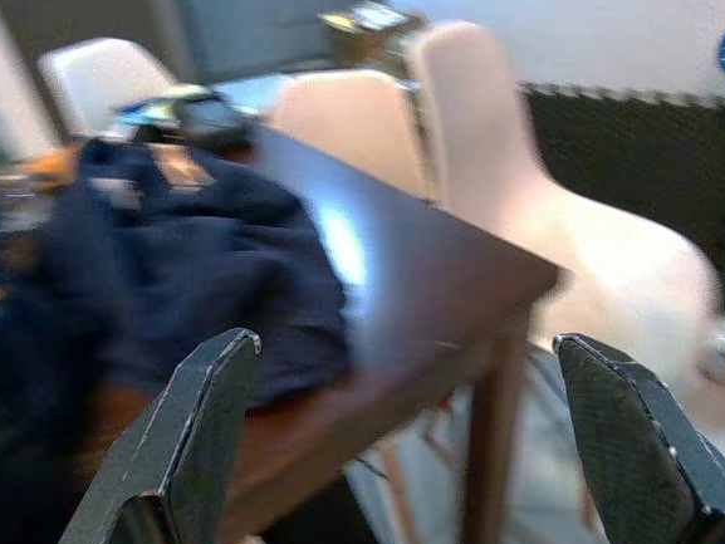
Prompt: How far is point (518,338) located from point (356,346)?
Options: 2.4 in | 5.7 in | 1.6 in | 3.7 in
Response: 5.7 in

Prompt: Tell me if point (414,357) is nearer to the camera than 8 in.
Options: No | Yes
Response: No

Prompt: Quick one: depth of point (518,338)?
Options: 8.2 in | 32.3 in | 16.3 in
Response: 16.3 in

